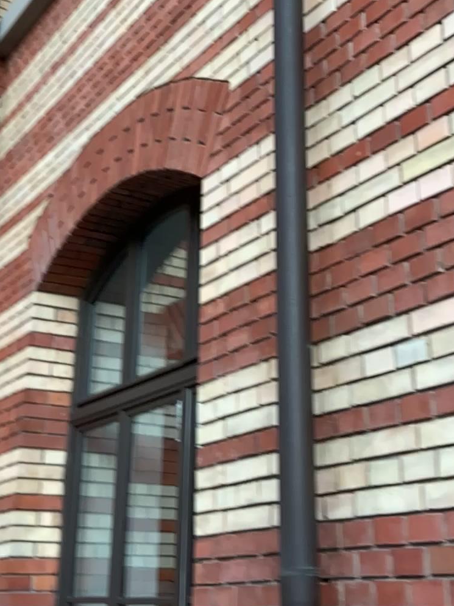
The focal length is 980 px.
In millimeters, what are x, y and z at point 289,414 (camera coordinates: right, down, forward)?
(165, 290, 2597)

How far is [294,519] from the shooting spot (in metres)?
2.51

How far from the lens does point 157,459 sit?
4.12m

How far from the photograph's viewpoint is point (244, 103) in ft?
11.1

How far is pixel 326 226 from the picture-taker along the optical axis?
110 inches

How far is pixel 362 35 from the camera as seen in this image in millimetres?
2844

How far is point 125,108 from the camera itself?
13.9 ft

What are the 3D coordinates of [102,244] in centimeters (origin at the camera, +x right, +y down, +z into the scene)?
(-62, -29, 489)

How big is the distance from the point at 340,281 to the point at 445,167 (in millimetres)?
454

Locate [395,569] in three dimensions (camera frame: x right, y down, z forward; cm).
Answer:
(40, 62, 236)

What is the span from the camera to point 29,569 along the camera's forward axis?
471 centimetres

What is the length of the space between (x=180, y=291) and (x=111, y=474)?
1269 mm

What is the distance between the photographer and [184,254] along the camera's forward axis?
13.3 ft

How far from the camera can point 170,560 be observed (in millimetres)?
3797
